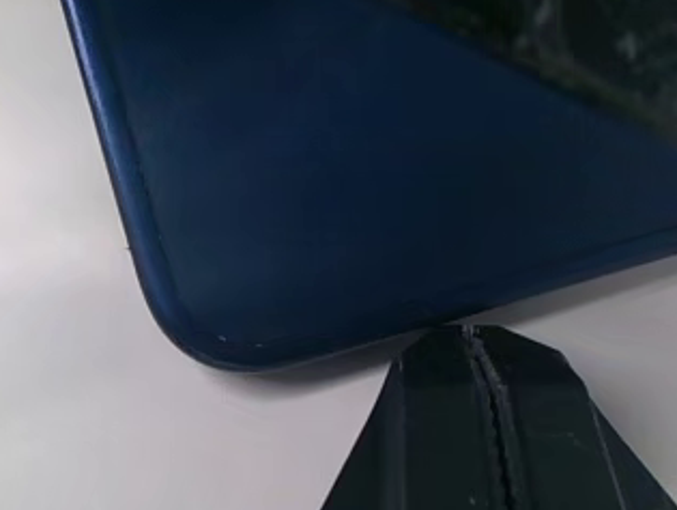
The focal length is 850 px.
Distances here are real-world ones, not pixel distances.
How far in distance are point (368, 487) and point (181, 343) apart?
0.034 m

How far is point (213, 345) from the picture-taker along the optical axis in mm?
92

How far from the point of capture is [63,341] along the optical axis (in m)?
0.098

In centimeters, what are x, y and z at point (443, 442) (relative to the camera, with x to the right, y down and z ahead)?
(0.9, 1.5, 6.8)

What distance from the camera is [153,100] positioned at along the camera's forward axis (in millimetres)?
91

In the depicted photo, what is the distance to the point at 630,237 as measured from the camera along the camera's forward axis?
9.7 centimetres

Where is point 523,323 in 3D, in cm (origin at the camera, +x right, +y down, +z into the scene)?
(2.2, 0.8, 9.9)

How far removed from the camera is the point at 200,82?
0.091m

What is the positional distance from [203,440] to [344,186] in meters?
0.033

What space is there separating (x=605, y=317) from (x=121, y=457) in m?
0.059

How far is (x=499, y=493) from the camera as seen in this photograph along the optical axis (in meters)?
0.063

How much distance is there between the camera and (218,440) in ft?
0.314

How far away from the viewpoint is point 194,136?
91 millimetres

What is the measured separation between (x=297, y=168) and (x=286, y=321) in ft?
0.053

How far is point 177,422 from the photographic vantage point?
0.096 meters

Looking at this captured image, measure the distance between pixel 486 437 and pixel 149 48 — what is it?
54 mm

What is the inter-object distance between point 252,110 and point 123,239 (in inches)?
0.85

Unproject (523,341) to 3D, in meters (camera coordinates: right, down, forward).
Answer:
(0.018, 0.008, 0.082)
